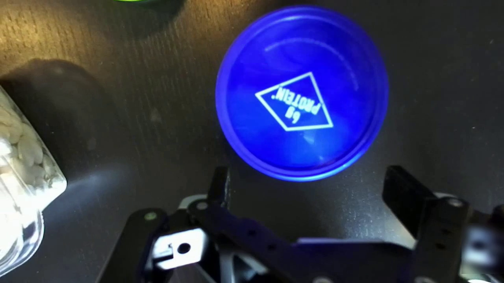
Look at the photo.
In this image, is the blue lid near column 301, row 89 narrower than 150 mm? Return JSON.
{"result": true}
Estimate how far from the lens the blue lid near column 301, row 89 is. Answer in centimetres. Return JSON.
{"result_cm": 14.5}
